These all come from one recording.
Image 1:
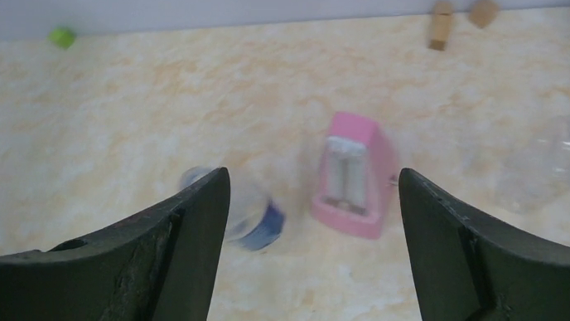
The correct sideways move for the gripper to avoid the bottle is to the left.
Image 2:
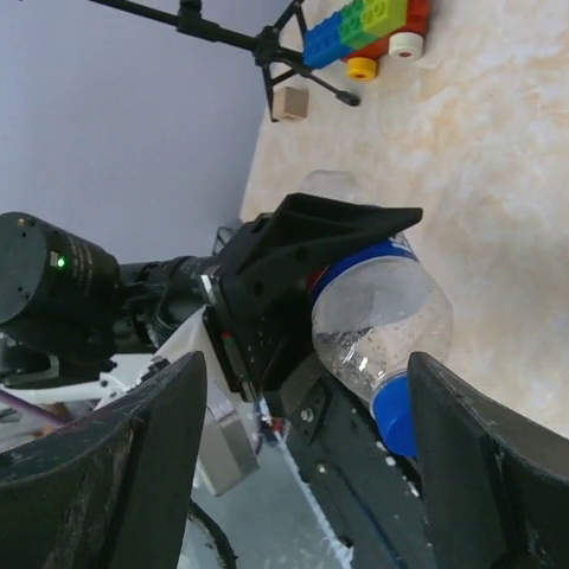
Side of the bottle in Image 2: right.
